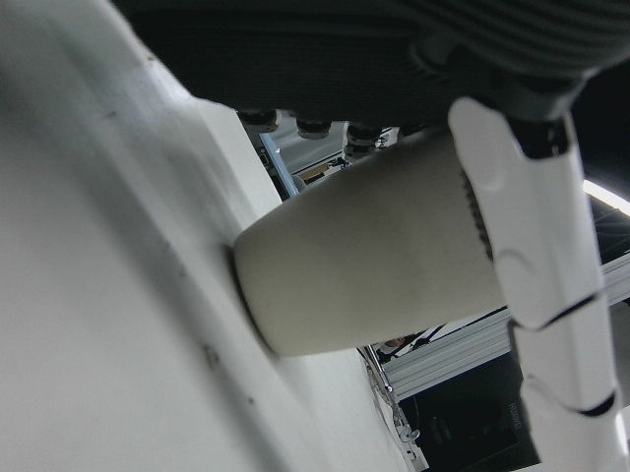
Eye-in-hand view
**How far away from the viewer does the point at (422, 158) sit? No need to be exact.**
approximately 14 cm

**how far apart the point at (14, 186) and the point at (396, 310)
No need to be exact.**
approximately 12 cm

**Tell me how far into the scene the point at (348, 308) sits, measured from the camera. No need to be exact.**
approximately 16 cm

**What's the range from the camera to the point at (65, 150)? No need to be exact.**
approximately 9 cm

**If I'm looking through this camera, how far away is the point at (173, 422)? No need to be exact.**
approximately 8 cm

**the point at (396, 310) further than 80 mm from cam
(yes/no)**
yes

